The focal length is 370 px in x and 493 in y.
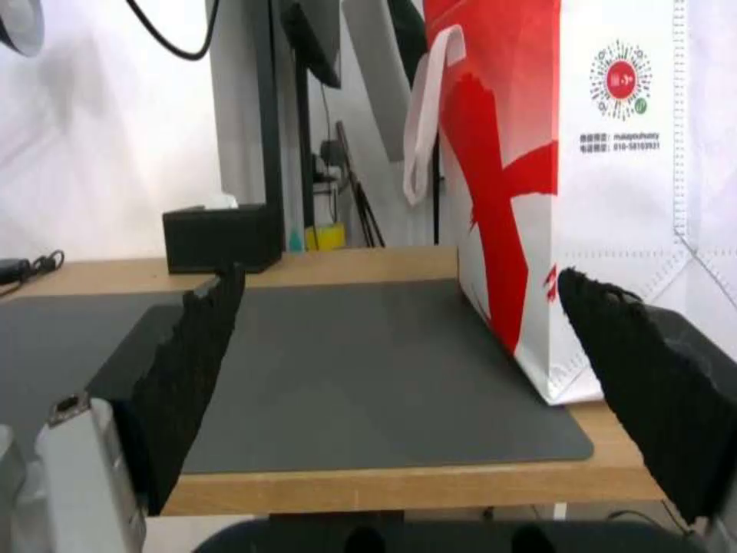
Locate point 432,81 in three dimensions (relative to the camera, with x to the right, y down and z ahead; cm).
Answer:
(5.6, -13.5, 34.3)

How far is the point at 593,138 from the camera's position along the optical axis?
27.8 centimetres

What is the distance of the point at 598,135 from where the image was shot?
10.93 inches

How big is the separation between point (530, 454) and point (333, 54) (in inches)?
46.22

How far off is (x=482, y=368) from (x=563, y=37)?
8.72 inches

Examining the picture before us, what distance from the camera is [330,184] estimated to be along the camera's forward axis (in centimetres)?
198.5

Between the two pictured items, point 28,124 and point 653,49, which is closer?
point 653,49

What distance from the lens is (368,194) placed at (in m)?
2.91

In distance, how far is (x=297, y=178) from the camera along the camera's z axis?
1245 mm

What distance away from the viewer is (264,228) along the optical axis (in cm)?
73.4

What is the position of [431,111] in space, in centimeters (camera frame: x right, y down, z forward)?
(5.5, -11.5, 34.7)

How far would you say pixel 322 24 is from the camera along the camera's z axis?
104.5 centimetres

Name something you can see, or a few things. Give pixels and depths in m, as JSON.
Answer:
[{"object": "black box", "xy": [219, 237], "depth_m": 0.713}]

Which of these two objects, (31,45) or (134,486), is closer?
(134,486)

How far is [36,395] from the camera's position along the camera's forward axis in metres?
0.36

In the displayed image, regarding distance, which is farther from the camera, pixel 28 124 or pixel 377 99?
pixel 377 99

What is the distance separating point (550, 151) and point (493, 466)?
0.585ft

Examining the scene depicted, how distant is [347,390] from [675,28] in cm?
33.3
